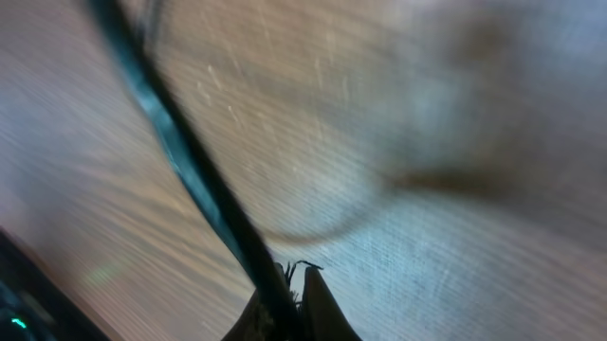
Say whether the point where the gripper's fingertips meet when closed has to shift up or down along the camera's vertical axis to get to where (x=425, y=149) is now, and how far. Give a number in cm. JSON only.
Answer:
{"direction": "up", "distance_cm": 4.2}

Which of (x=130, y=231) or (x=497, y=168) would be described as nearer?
(x=497, y=168)

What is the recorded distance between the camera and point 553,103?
8.8 cm

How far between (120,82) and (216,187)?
0.085 metres

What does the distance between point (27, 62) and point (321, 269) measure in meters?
0.253

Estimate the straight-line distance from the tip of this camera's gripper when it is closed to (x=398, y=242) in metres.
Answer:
0.049

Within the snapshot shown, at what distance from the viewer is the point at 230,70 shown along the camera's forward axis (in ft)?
0.454

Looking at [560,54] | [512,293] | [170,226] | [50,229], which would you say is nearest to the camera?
[560,54]

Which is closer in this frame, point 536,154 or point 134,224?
point 536,154

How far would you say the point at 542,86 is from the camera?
0.291 ft

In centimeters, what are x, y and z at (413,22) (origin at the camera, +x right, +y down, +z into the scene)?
(3.7, -4.8, 10.0)

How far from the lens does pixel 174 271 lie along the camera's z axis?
0.667 ft

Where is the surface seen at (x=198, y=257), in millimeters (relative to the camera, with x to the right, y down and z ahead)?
(-62, 54, 187)

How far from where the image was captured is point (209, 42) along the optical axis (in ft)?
0.459

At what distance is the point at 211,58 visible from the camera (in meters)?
0.141

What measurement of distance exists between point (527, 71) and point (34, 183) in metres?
0.356

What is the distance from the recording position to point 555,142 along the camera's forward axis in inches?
3.57

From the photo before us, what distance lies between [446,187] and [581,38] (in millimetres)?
55

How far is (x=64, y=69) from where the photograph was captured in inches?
7.88

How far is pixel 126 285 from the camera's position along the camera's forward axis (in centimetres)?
24.1

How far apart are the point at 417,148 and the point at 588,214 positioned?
5.3 cm

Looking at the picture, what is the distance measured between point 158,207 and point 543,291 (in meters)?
0.194

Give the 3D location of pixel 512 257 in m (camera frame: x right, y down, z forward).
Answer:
(0.073, 0.030, 0.105)

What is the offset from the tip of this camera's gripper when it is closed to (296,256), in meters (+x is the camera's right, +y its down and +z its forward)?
(-0.002, 0.008, 0.055)

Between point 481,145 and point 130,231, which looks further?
point 130,231

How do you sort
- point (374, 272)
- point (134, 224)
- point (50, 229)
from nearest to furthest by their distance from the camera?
point (374, 272) → point (134, 224) → point (50, 229)

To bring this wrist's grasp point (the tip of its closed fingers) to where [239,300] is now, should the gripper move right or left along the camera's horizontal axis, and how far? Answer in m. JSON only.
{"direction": "left", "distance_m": 0.036}
